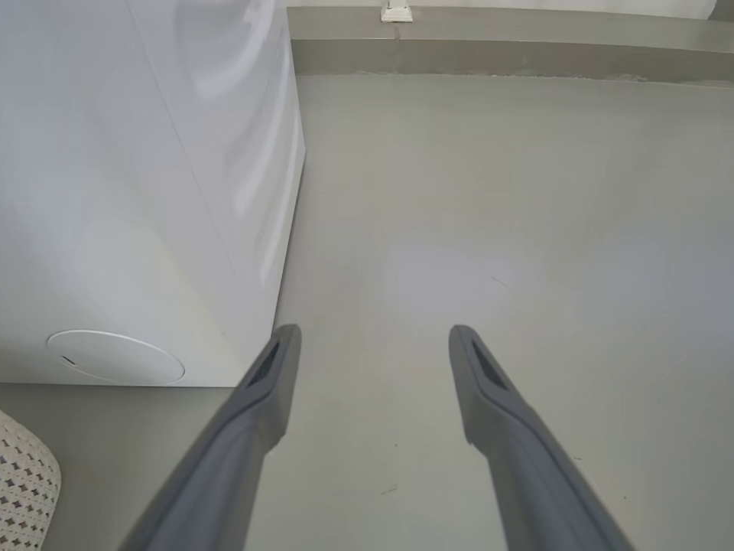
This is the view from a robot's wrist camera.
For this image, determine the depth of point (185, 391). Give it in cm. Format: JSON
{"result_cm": 36.4}
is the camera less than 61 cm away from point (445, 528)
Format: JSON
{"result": true}
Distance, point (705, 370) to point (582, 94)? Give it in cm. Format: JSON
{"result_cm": 59.4}
